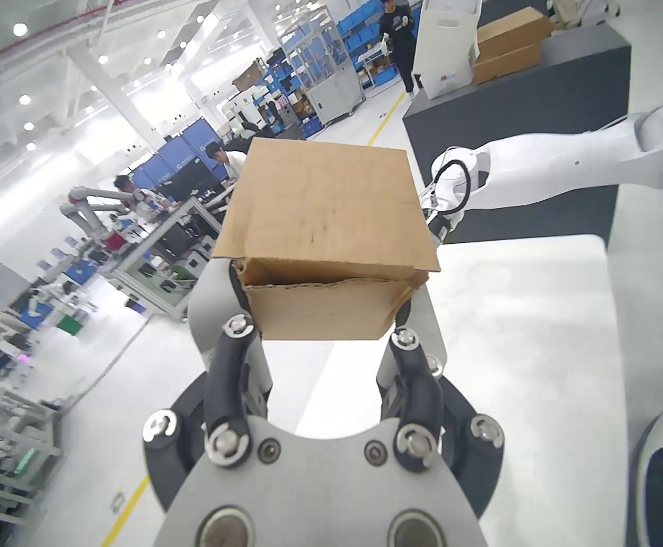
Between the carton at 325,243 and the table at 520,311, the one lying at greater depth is the table.
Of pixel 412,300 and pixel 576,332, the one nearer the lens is pixel 412,300.
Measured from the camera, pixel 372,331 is 5.5 in away.
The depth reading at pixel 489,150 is 17.2 in.
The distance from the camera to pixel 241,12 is 240.0 in.
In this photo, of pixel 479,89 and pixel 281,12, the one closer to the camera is pixel 479,89.
